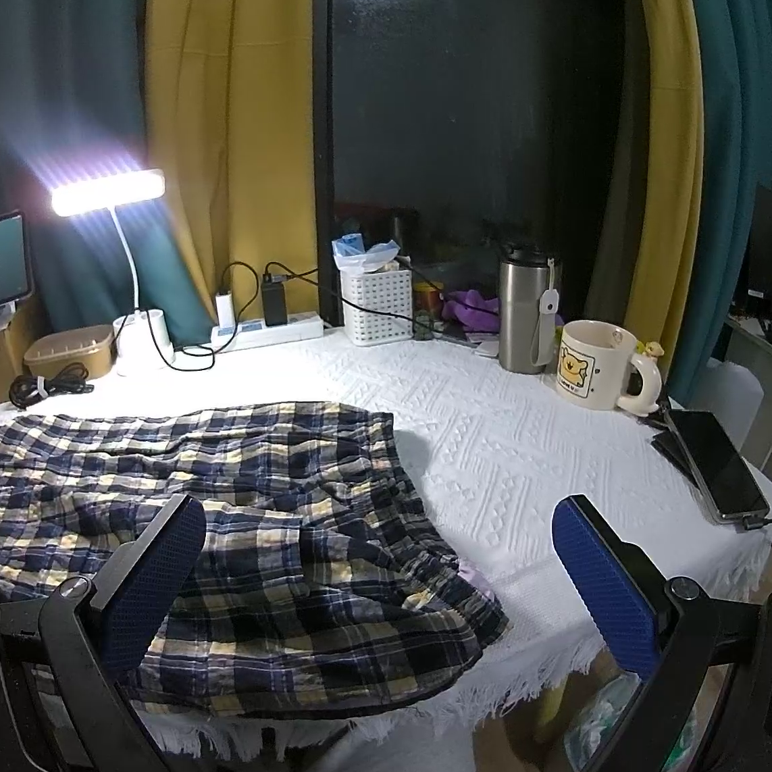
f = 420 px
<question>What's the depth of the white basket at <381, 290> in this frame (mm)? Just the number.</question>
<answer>611</answer>
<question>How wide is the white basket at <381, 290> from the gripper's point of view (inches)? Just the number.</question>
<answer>4.3</answer>
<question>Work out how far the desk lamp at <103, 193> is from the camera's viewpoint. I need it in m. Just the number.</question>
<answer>0.405</answer>
